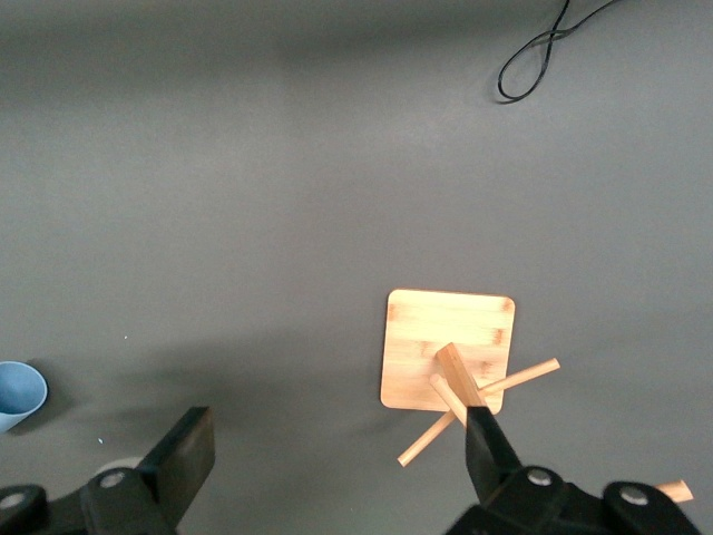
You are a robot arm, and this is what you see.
3D distance between the spot at x=56, y=272 and the spot at x=474, y=397: 21.7 in
Euclidean the spot at x=114, y=271–the spot at x=205, y=241: 5.2 in
depth reading for the spot at x=138, y=214: 21.9 in
farther from lens, the spot at x=569, y=457 or the spot at x=474, y=397: the spot at x=569, y=457
